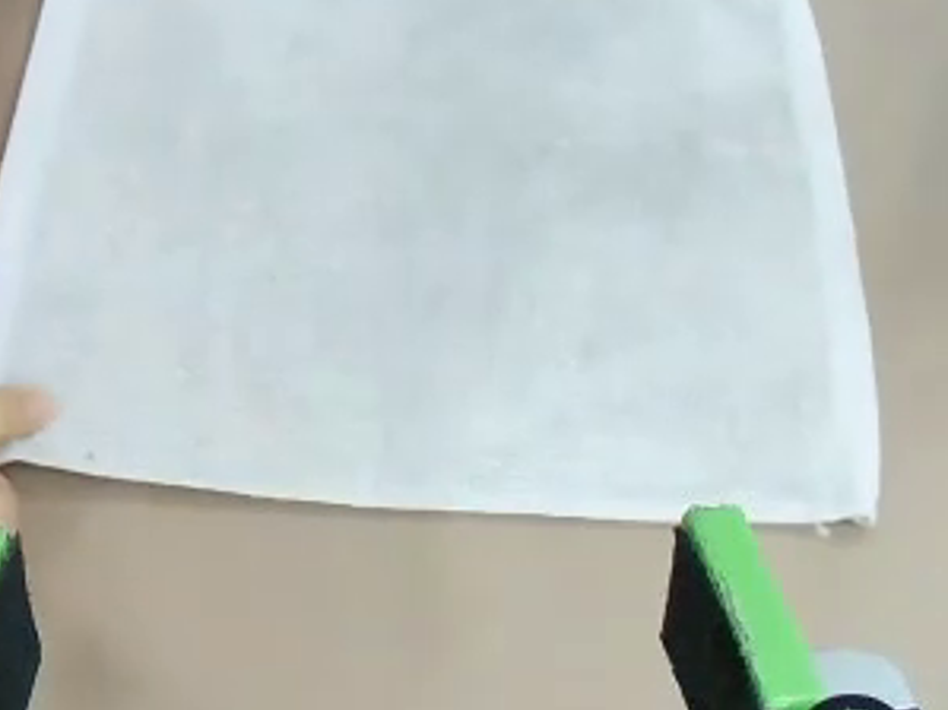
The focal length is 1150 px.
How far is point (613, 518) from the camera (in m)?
0.382
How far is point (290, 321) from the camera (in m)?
0.411
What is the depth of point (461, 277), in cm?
42.3
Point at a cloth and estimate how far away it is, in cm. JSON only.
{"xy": [420, 188], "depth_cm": 44.0}
